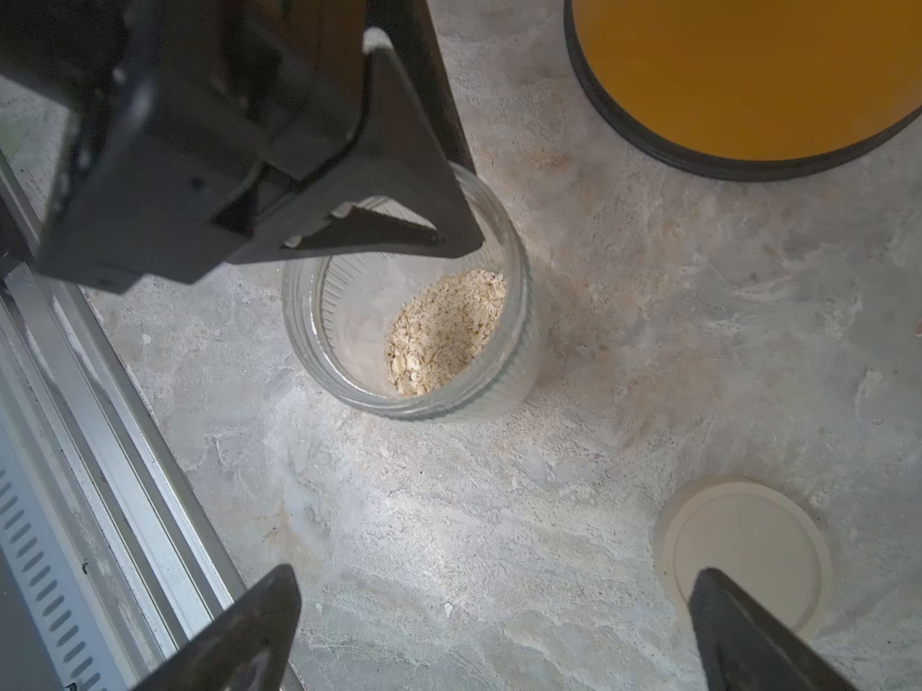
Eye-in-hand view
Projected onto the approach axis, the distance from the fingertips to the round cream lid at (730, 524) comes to 3.5 inches.
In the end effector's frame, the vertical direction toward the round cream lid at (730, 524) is down.
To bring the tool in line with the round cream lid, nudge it right.
